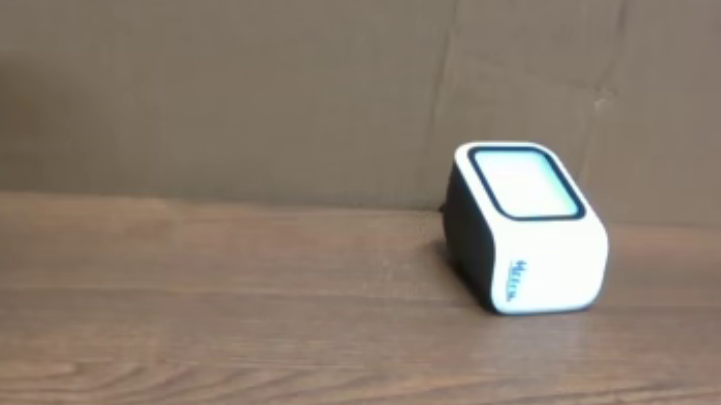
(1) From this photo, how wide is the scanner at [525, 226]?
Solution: 11.5 centimetres
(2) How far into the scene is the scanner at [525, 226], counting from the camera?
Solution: 46.1 centimetres
